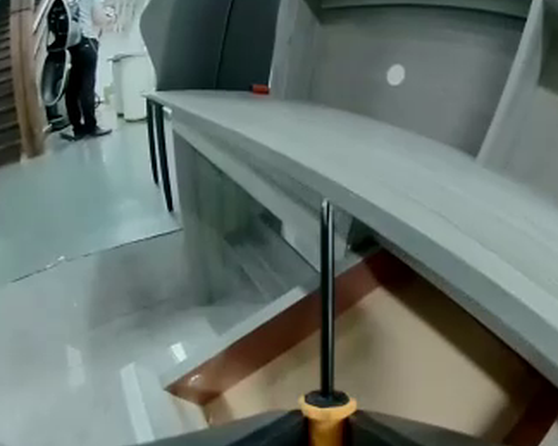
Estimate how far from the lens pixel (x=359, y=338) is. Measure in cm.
20.2 cm
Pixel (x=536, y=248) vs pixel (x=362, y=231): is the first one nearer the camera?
yes
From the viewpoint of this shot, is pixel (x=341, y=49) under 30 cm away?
no
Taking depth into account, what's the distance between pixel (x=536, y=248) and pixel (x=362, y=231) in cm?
12.3 cm
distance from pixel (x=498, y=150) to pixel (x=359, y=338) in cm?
36.5 cm
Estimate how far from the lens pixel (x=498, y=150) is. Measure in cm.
31.9 cm
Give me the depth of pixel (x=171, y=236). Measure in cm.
86.8 cm
